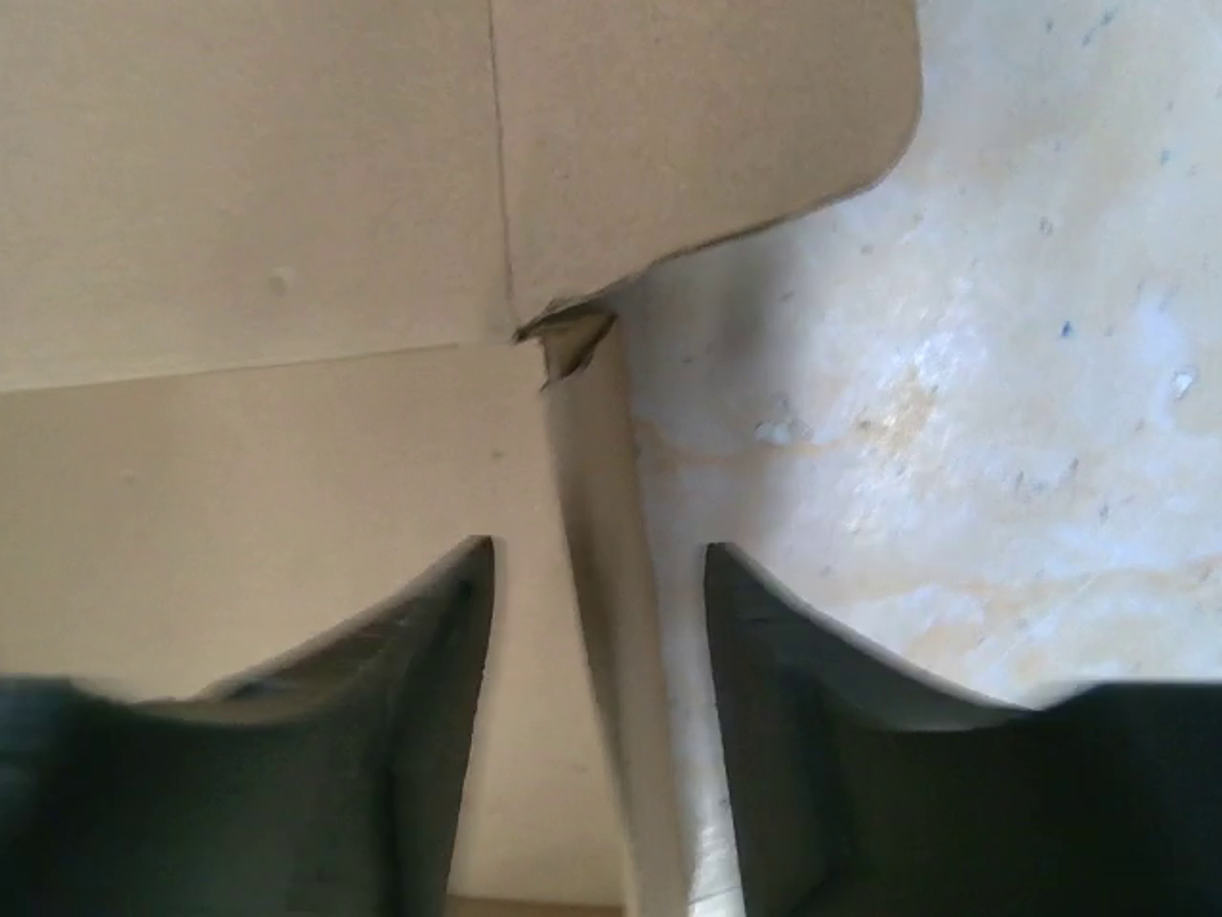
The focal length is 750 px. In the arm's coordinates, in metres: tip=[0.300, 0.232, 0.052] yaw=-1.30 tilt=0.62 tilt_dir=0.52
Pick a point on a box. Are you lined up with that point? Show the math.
Box: at (426, 381)
Where the gripper would land if lowered straight down: (609, 528)
Error right in the picture: about -0.048 m
Error up in the picture: about 0.030 m
Picture right, in the arm's axes = (cos(yaw), sin(yaw)) = (cos(-1.30), sin(-1.30)) = (0.267, -0.964)
Picture up, in the arm's axes = (-sin(yaw), cos(yaw)) = (0.964, 0.267)
Move = error right * picture right + error up * picture up = -0.048 * (0.267, -0.964) + 0.030 * (0.964, 0.267) = (0.016, 0.054) m
Target = tip + move = (0.300, 0.232) + (0.016, 0.054) = (0.316, 0.286) m
Length of the move = sqrt(0.016^2 + 0.054^2) = 0.056 m
Lined up (within 0.02 m)? 0.056 >= 0.02, so no
